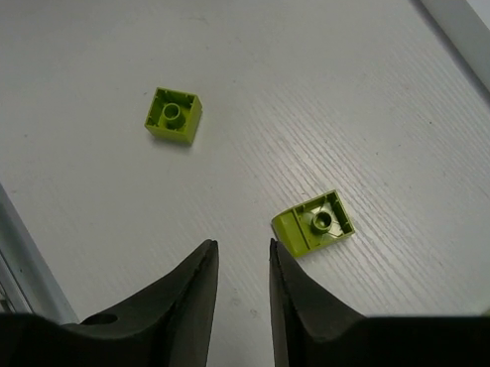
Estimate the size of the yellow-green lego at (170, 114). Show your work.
Real size ~ 3.6 cm
Endpoints: (150, 109), (198, 121)
Size in the image = sqrt((198 - 150)**2 + (121 - 109)**2) = 49 px
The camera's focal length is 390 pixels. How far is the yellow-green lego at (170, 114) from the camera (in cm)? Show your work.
Distance from the camera = focal length * real size / size in the image = 390 * 3.6 / 49 = 28.7 cm
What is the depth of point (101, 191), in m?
0.295
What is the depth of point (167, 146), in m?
0.298
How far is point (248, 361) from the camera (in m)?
0.262
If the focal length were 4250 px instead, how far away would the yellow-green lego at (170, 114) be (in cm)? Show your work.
Distance from the camera = focal length * real size / size in the image = 4250 * 3.6 / 49 = 312.2 cm
